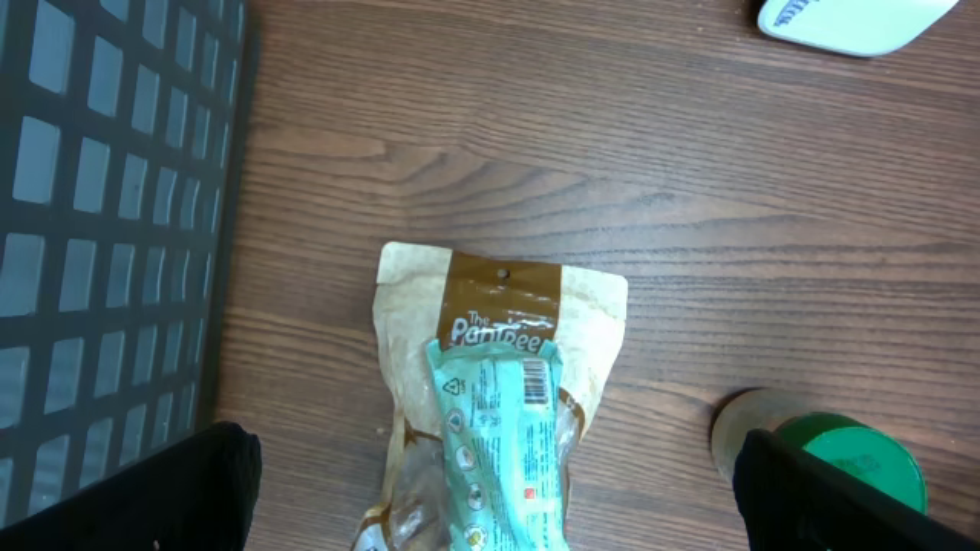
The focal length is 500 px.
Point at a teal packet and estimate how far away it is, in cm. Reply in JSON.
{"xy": [495, 380], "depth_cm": 26.6}
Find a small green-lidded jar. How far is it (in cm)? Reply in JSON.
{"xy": [829, 435], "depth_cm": 22.8}
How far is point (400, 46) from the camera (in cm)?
31.9
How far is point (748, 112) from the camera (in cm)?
31.4
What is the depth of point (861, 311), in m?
0.310
